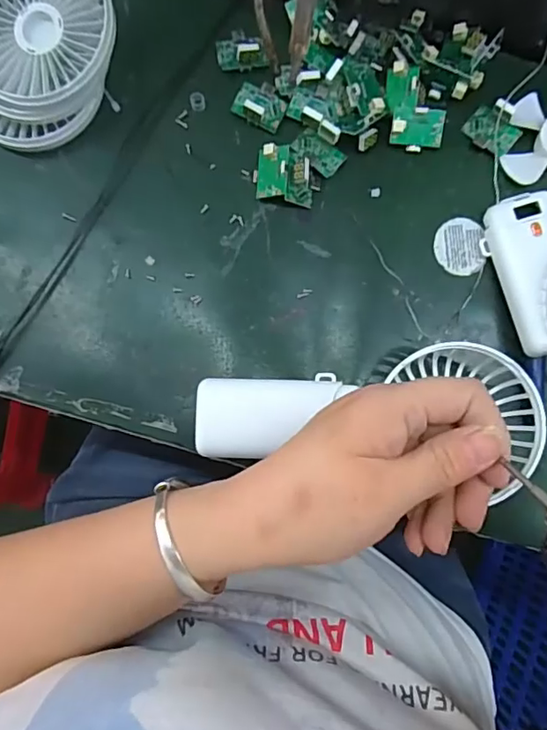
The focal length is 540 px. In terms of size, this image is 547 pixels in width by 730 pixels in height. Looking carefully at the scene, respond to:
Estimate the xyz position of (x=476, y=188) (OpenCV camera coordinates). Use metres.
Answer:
(0.123, -0.107, 0.343)

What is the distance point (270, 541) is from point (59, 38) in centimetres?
30.6

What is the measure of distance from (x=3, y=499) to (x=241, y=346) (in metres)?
0.680

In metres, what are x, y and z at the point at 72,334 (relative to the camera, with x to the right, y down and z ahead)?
(-0.125, -0.018, 0.335)

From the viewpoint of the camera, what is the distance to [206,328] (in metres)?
0.335

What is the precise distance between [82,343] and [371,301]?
17.9cm

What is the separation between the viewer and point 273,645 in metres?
0.294

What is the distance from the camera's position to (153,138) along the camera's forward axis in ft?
1.140

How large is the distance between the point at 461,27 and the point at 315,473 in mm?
292

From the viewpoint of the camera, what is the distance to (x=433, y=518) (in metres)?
0.242

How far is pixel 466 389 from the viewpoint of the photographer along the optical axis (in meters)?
0.235

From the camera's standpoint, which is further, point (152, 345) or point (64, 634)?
point (152, 345)

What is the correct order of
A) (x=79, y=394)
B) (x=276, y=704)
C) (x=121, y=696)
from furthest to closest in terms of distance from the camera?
1. (x=79, y=394)
2. (x=276, y=704)
3. (x=121, y=696)

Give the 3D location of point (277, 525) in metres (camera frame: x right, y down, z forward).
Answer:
(0.002, 0.066, 0.220)

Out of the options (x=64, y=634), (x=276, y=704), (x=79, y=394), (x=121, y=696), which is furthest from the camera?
(x=79, y=394)

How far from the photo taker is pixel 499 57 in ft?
1.121

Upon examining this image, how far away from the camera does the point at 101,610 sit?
10.35 inches

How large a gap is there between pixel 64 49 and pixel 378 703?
1.288 ft

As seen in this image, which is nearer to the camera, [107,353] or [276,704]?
[276,704]

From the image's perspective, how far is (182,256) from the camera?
340 mm

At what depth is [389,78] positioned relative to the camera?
1.130 feet

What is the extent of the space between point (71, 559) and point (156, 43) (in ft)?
1.038
